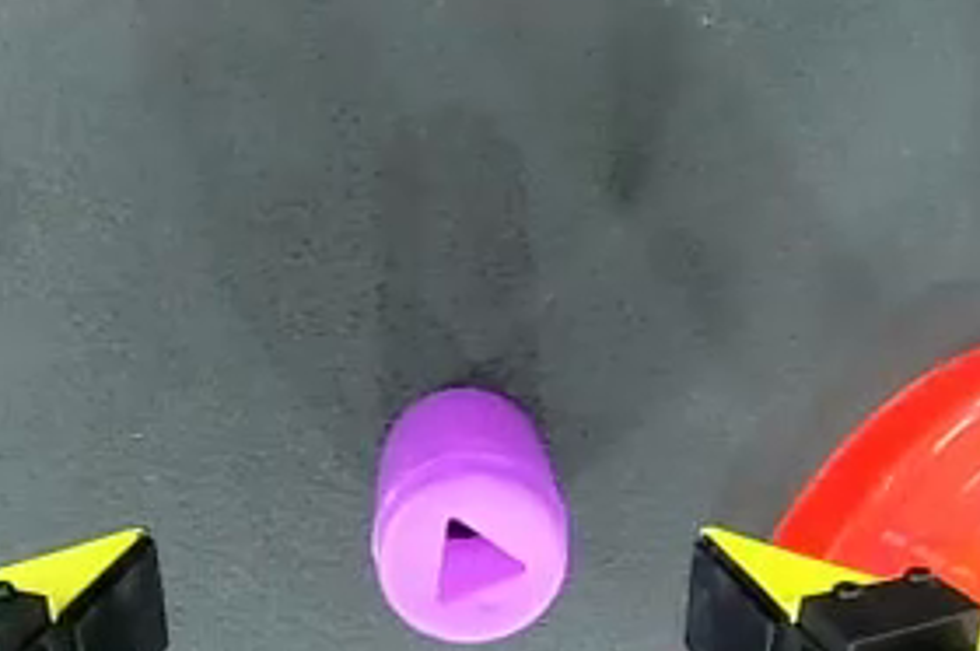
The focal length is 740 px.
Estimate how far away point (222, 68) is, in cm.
15.3
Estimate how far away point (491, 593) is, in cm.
10.7
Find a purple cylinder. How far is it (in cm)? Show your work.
Pixel: (467, 512)
Edges: (372, 516), (568, 516)
Size in pixels = 568 - 372 = 196 px
True size ≈ 3.0 cm
Depth = focal length * true size / size in pixels = 740 * 3.0 / 196 = 11.3 cm
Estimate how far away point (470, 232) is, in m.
0.155
